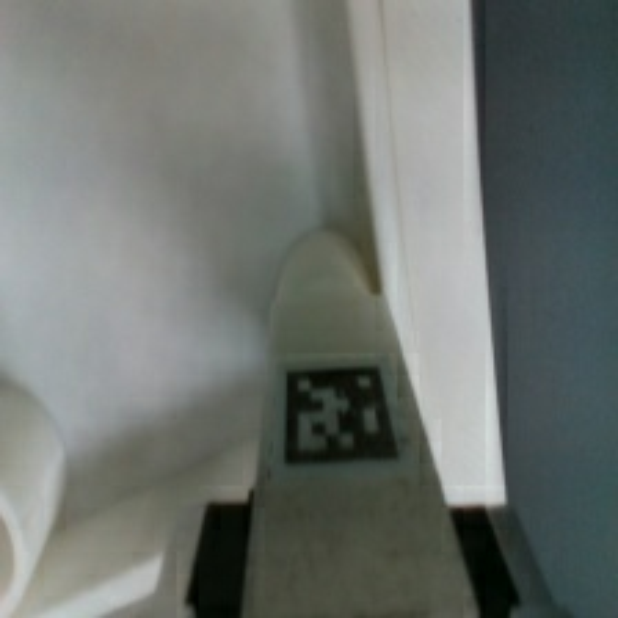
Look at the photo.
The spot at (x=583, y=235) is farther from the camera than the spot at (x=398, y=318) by 2.6cm.
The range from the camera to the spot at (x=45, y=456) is 14.5cm.
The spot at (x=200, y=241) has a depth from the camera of 14.0cm.
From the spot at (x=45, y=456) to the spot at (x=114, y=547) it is 2.8cm.
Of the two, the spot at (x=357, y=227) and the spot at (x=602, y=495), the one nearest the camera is the spot at (x=357, y=227).
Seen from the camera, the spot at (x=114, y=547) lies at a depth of 14.6cm.
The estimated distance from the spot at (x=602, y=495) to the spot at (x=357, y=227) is 11.4cm.
